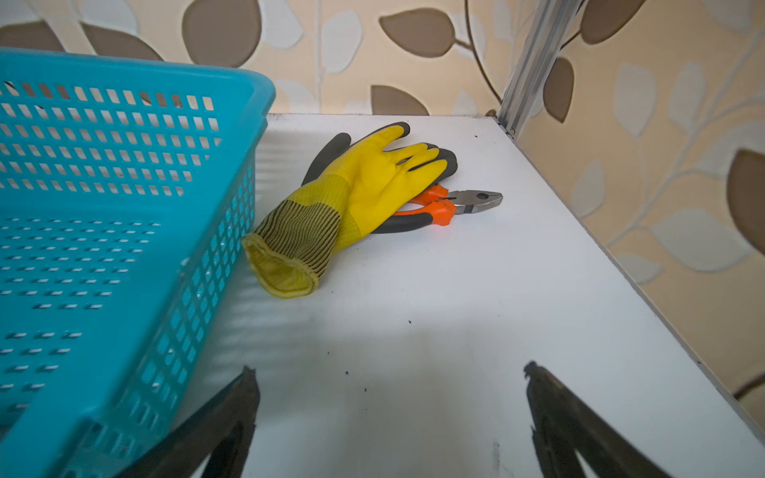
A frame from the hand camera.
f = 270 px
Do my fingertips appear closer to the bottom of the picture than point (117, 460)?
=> No.
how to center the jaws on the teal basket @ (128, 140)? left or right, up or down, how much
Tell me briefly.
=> It needs 19.8cm left and 5.7cm up.
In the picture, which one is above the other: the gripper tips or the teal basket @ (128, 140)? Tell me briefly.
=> The teal basket @ (128, 140) appears above the gripper tips in the picture.
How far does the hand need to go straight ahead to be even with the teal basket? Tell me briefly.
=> Looks like 14.5cm.
